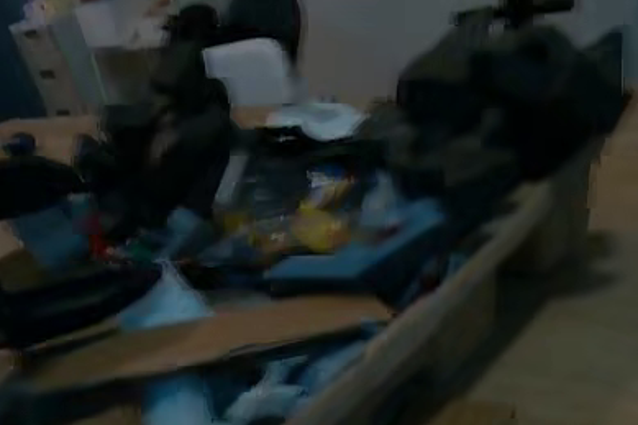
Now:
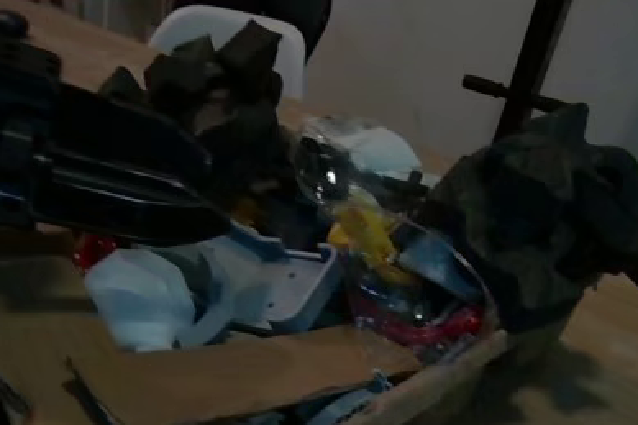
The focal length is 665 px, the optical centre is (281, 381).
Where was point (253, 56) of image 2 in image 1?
[182, 72]
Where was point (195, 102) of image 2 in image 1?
[151, 133]
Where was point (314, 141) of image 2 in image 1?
[269, 129]
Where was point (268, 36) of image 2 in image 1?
[188, 51]
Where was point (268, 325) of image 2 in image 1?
moved
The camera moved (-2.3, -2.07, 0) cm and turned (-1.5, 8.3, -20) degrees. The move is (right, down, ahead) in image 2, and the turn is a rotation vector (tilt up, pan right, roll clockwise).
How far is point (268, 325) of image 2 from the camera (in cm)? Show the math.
Same point in image 1: it moved, so can't triangulate
Depth by eye ~ 25.3 cm
